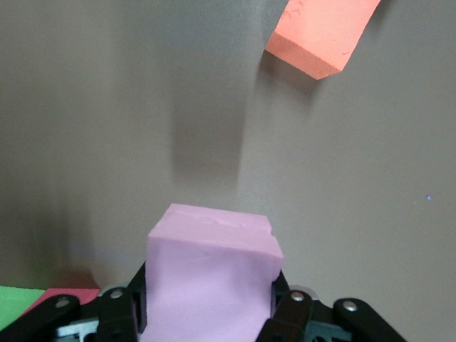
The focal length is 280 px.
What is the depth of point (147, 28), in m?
0.25
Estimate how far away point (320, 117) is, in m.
0.27
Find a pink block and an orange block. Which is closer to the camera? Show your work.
Pink block: at (214, 260), depth: about 12.4 cm
Orange block: at (315, 35), depth: about 20.3 cm
Depths: 12.4 < 20.3
Closer to the camera: pink block
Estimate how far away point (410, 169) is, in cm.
28.4
